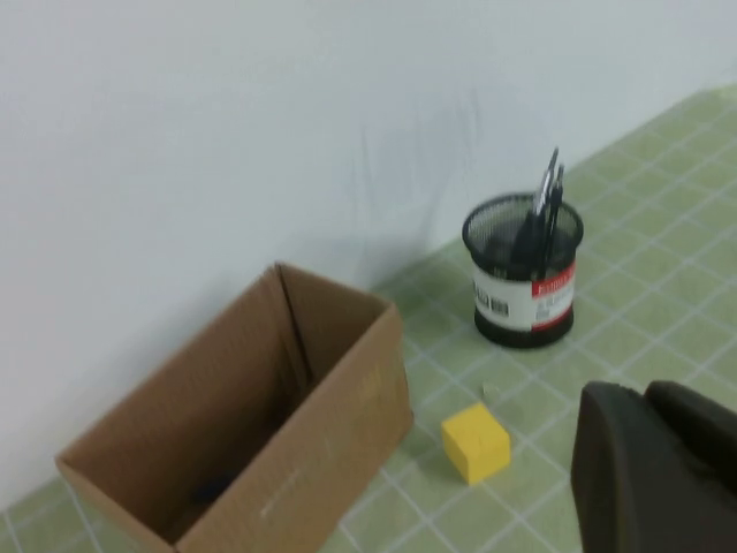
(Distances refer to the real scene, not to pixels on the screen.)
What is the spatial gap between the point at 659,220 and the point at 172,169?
44.5 cm

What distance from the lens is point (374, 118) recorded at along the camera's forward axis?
0.564 m

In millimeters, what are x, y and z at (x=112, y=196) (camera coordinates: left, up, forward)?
(169, 64, 472)

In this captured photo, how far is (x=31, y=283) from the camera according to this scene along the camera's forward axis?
47.1 cm

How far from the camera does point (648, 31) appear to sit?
0.705 meters

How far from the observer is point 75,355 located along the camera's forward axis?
1.704ft

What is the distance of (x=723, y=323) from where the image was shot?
1.833ft

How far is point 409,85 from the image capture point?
1.862ft

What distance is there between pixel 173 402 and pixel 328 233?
0.679ft

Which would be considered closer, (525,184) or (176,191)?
(176,191)

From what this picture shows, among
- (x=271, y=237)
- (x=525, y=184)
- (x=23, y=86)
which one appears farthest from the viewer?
(x=525, y=184)

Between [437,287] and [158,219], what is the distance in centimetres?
26.5

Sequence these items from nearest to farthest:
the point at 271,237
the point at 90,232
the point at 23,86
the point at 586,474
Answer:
the point at 586,474
the point at 23,86
the point at 90,232
the point at 271,237

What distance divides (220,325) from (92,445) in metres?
0.107

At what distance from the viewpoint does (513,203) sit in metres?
0.553

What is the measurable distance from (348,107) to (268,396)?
0.233 meters

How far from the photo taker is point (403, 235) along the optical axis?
65.3 cm

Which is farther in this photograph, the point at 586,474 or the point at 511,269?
the point at 511,269

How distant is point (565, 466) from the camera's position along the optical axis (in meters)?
0.491

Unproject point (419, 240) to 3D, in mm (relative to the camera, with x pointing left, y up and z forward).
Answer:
(-53, 50, 670)

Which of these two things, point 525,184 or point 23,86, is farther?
point 525,184

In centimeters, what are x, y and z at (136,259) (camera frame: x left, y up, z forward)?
(16.5, 2.3, 50.7)

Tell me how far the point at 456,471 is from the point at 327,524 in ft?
0.328
